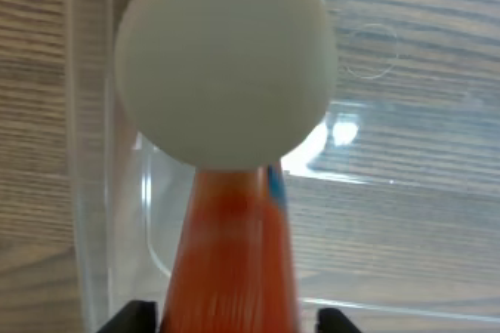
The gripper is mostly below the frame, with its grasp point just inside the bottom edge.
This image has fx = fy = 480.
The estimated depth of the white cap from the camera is 0.058 m.
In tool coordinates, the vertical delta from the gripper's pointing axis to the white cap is 0.059 m up.
